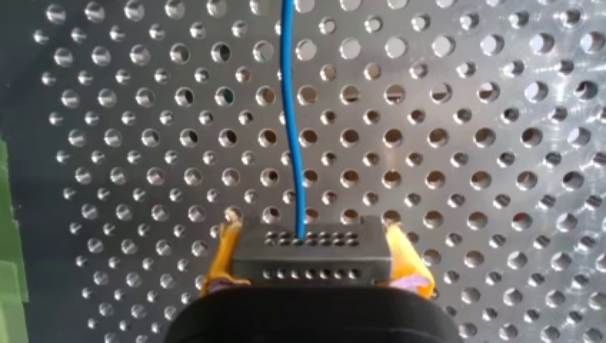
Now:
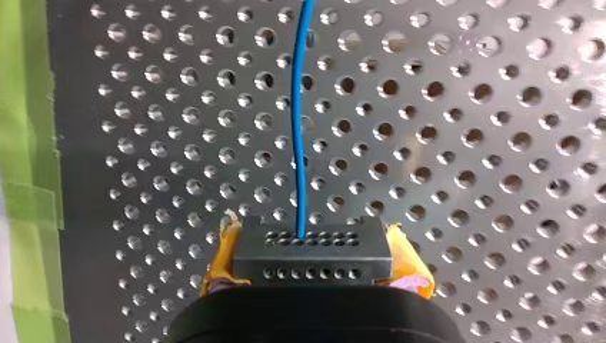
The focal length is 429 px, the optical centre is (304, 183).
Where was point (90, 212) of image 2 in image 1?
[50, 250]
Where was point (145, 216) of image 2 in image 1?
[109, 248]
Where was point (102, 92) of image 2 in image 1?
[52, 120]
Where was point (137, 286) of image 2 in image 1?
[108, 324]
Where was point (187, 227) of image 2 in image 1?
[156, 257]
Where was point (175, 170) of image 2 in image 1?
[138, 198]
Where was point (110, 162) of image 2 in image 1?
[68, 194]
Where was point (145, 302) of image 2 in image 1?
[117, 340]
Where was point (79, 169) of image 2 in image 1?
[34, 205]
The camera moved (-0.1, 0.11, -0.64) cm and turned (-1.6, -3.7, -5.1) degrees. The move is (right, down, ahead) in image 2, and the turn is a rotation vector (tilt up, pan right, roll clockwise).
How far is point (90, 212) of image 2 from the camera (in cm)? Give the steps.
In image 1: (50, 250)
Lens distortion: small
With the camera's turn undone = (50, 250) rotated by (1.6, 3.7, 5.1) degrees = (83, 215)
Parallax in x = 83 - 90 = -7 px, too small to triangulate
Estimated depth ≈ 26.1 cm
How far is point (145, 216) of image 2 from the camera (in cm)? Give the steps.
In image 1: (109, 248)
Lens distortion: small
With the camera's turn undone = (109, 248) rotated by (1.6, 3.7, 5.1) degrees = (138, 218)
Parallax in x = 138 - 145 = -7 px, too small to triangulate
Estimated depth ≈ 25.3 cm
